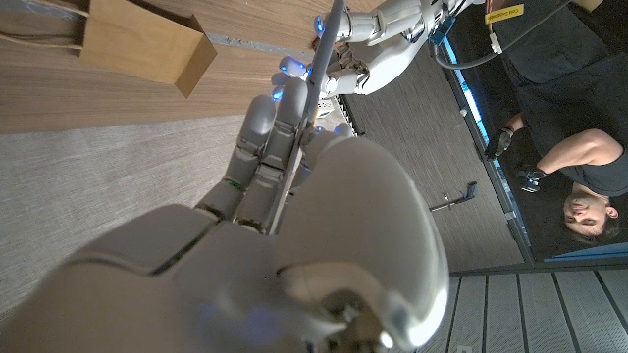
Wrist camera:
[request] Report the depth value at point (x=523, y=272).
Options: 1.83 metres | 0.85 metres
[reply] 1.83 metres
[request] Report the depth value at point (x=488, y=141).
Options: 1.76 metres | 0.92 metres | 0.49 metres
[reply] 1.76 metres
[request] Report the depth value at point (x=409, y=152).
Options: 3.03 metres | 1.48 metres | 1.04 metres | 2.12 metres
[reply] 2.12 metres
